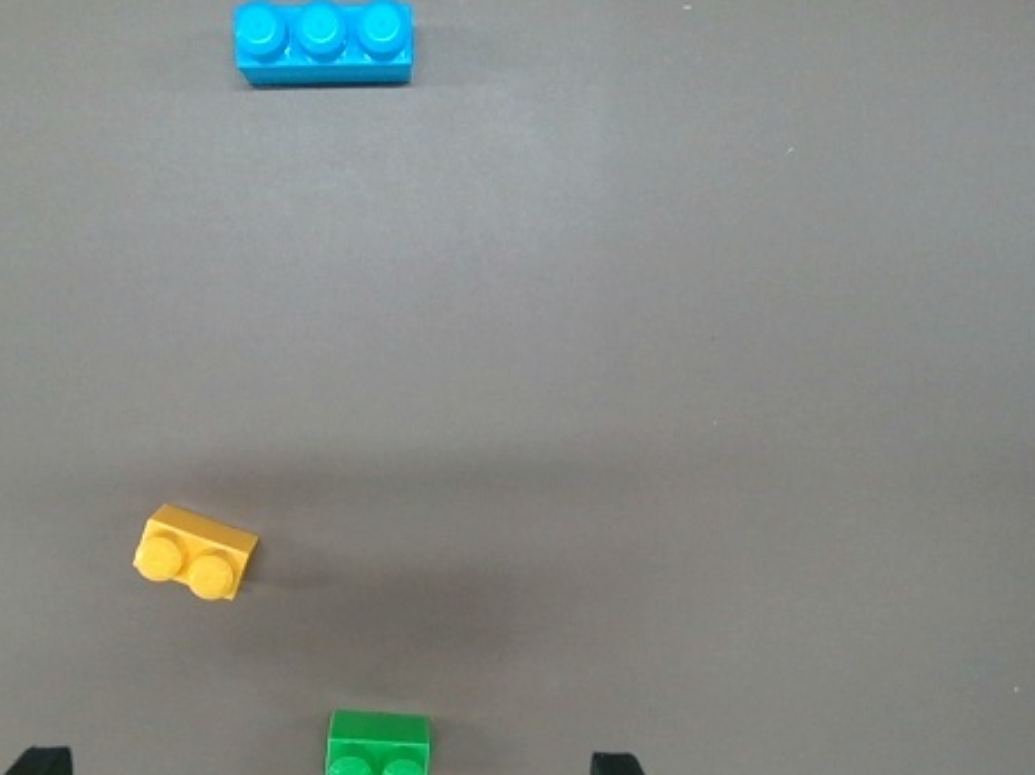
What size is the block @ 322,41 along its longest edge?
Looks like 9.2 centimetres.
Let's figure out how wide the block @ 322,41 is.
Around 4.5 centimetres, I'd say.
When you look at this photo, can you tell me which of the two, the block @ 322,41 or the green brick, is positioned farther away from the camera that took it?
Farther: the green brick
